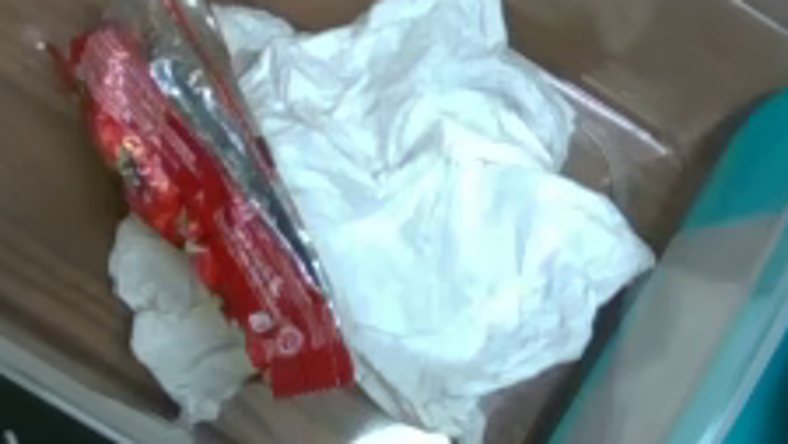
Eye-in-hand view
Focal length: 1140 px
Prompt: Does the red wrapper have a width larger than 0.09 m? (Y/N)
Response: N

Prompt: The length of the red wrapper is what in metres?
Response: approximately 0.123 m

Prompt: Estimate the distance between the camera and the red wrapper. I need it in metres.
Response: approximately 0.322 m

